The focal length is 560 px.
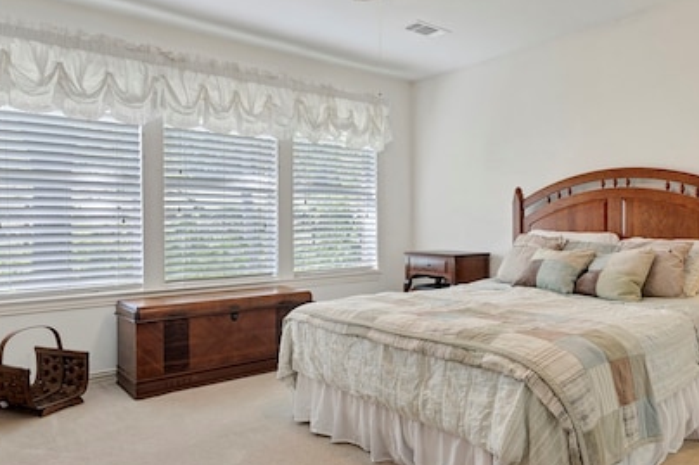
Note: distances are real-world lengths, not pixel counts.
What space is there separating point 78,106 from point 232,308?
1799 millimetres

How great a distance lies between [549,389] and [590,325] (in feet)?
2.08

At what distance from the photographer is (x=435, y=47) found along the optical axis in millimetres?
4862

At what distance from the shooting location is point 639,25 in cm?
400

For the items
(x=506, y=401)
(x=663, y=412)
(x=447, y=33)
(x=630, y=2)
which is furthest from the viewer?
(x=447, y=33)

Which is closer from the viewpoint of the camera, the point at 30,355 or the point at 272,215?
the point at 30,355

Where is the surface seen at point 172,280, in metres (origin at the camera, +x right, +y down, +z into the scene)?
(-1.40, 0.38, 4.57)

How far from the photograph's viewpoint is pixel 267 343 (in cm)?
448

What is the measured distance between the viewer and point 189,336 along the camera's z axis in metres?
4.09

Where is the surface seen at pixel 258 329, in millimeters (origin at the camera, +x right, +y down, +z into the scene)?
(-699, 757, 4443)

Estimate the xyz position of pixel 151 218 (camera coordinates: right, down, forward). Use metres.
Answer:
(-1.53, -0.11, 4.46)

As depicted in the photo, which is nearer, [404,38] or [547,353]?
[547,353]

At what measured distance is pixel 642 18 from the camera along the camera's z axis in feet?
13.0

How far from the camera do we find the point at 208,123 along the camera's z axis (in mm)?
4602

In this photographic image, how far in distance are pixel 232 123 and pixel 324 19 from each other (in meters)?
1.15

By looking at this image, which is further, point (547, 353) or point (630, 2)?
point (630, 2)

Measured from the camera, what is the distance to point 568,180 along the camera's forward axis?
4.48 meters

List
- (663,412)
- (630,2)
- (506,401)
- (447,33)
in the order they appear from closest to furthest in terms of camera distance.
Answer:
(506,401), (663,412), (630,2), (447,33)

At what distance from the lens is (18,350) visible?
3.97 m

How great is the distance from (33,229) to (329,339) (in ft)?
7.69

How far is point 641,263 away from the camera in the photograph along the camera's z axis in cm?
333

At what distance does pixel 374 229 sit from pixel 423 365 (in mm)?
3396

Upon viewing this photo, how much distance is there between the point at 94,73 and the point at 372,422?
10.2 ft
